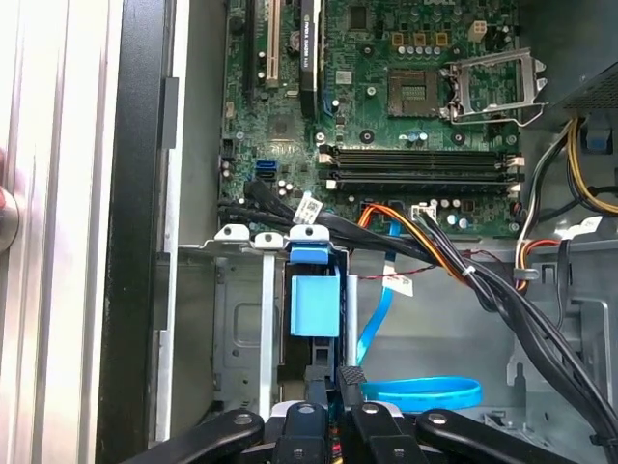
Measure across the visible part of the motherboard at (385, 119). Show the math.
True size ≈ 22.8 cm
Edge pixels: (223, 119), (505, 119)
Size in the image = 505 - 223 = 282 px
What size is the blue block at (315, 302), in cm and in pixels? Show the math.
True size ≈ 2.6 cm
Edge pixels: (315, 275), (315, 335)
Size in the image = 335 - 275 = 60 px
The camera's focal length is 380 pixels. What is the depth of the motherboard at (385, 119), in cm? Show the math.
Depth = focal length × true size / size in the image = 380 × 22.8 / 282 = 30.7 cm
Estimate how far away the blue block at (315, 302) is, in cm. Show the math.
Depth = focal length × true size / size in the image = 380 × 2.6 / 60 = 16.5 cm
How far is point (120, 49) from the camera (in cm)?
16.1
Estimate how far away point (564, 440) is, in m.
0.256
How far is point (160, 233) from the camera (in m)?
0.159
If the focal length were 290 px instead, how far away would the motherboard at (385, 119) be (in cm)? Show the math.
Depth = focal length × true size / size in the image = 290 × 22.8 / 282 = 23.4 cm
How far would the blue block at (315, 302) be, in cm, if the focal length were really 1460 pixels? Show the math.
Depth = focal length × true size / size in the image = 1460 × 2.6 / 60 = 63.3 cm
